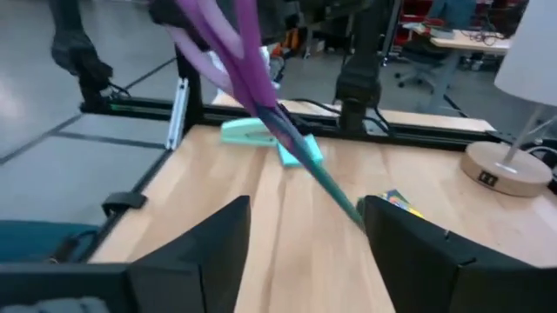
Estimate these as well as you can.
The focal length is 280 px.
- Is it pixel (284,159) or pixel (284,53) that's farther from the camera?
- Pixel (284,53)
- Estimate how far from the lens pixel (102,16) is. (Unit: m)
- 3.83 m
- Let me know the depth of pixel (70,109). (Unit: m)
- 2.38 m
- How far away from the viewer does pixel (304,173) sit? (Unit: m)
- 0.52 m
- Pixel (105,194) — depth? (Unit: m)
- 1.58 m
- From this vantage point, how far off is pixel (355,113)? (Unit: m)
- 0.61 m
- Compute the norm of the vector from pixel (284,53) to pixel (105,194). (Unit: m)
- 2.71 m
